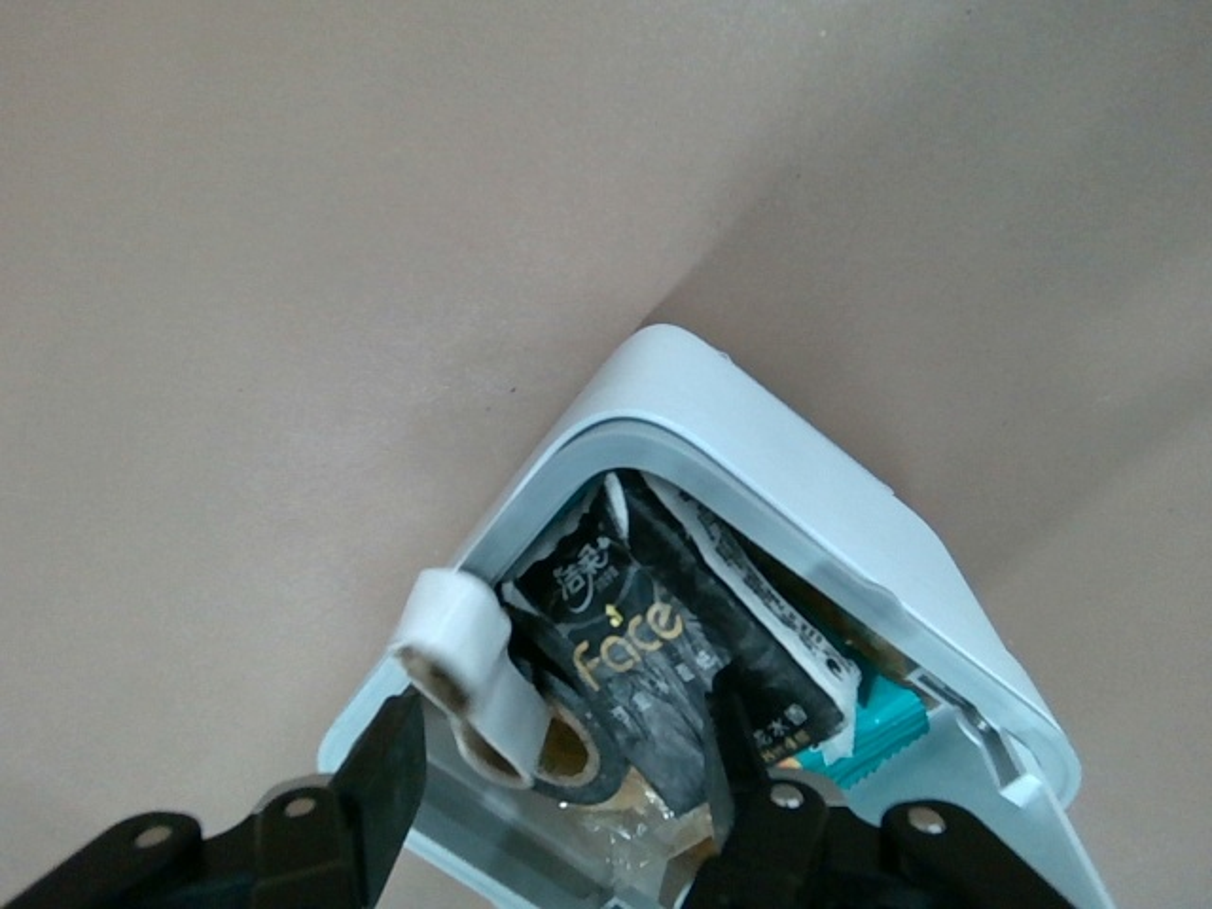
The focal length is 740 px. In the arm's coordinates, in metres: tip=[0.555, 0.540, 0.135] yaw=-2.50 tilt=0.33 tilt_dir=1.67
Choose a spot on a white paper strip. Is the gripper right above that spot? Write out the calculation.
White paper strip: pixel (461, 654)
Spot straight below the gripper: (573, 688)
Gap right in the image ≈ -0.018 m
Gap up in the image ≈ 0.025 m
Image right, in the arm's axes = (cos(yaw), sin(yaw)) = (cos(-2.50), sin(-2.50)) = (-0.801, -0.598)
Image up, in the arm's axes = (-sin(yaw), cos(yaw)) = (0.598, -0.801)
Move = gap right × image right + gap up × image up = -0.018 × (-0.801, -0.598) + 0.025 × (0.598, -0.801) = (0.029, -0.009) m
New position = tip + move = (0.555, 0.540) + (0.029, -0.009) = (0.584, 0.531) m
Distance to move = √(0.029² + (-0.009)²) = 0.030 m
Lined up (within 0.02 m)? 0.030 ≥ 0.02, so no
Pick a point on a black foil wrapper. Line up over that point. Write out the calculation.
Black foil wrapper: pixel (654, 654)
Spot straight below the gripper: (573, 688)
Gap right in the image ≈ 0.019 m
Gap up in the image ≈ 0.013 m
Image right, in the arm's axes = (cos(yaw), sin(yaw)) = (cos(-2.50), sin(-2.50)) = (-0.801, -0.598)
Image up, in the arm's axes = (-sin(yaw), cos(yaw)) = (0.598, -0.801)
Move = gap right × image right + gap up × image up = 0.019 × (-0.801, -0.598) + 0.013 × (0.598, -0.801) = (-0.007, -0.022) m
New position = tip + move = (0.555, 0.540) + (-0.007, -0.022) = (0.548, 0.518) m
Distance to move = √((-0.007)² + (-0.022)²) = 0.023 m
Lined up to begin with (within 0.02 m)? 0.023 ≥ 0.02, so no
